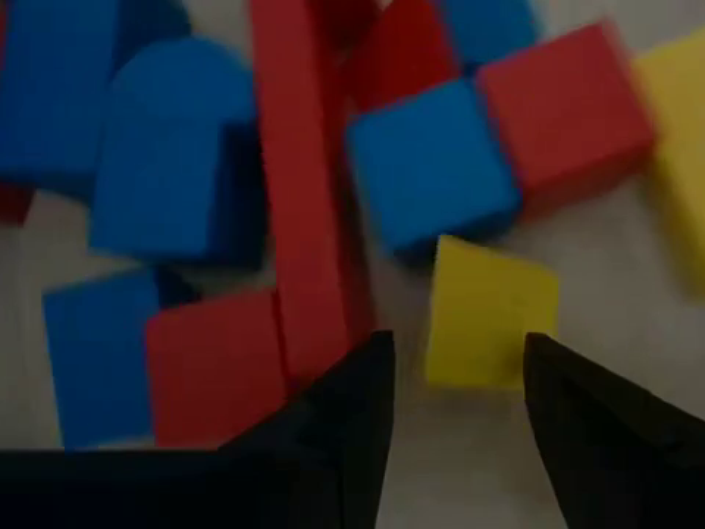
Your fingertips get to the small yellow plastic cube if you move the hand 5 millimetres to the right, 10 millimetres up and 0 millimetres forward.
